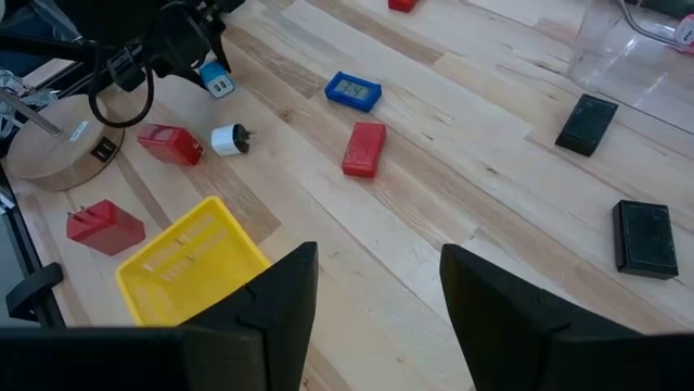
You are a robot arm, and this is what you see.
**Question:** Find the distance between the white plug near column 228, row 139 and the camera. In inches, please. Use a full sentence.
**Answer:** The white plug near column 228, row 139 is at a depth of 16.1 in.

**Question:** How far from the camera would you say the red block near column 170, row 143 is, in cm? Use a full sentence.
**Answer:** The red block near column 170, row 143 lies at roughly 40.2 cm from the camera.

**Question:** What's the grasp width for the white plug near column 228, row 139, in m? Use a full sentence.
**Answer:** The width of the white plug near column 228, row 139 is 0.043 m.

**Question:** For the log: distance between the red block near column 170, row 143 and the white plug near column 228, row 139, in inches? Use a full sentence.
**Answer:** A straight line from the red block near column 170, row 143 to the white plug near column 228, row 139 would be 2.5 in long.

